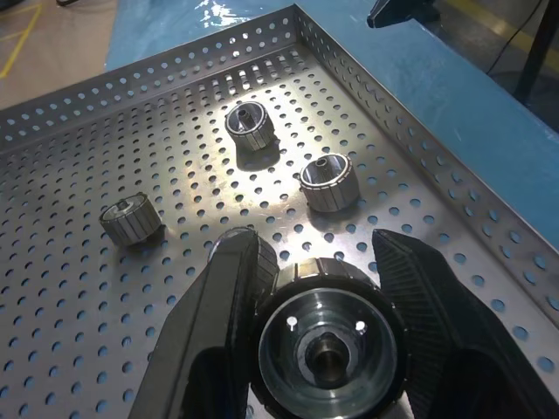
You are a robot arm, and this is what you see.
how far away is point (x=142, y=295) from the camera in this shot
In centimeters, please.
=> 21 centimeters.
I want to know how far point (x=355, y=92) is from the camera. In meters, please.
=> 0.27 meters.
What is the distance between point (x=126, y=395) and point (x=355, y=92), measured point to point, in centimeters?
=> 26 centimeters.
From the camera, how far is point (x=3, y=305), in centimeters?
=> 23 centimeters.
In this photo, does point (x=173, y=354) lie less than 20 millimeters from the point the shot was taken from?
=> No.
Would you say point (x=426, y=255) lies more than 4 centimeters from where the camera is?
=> Yes.
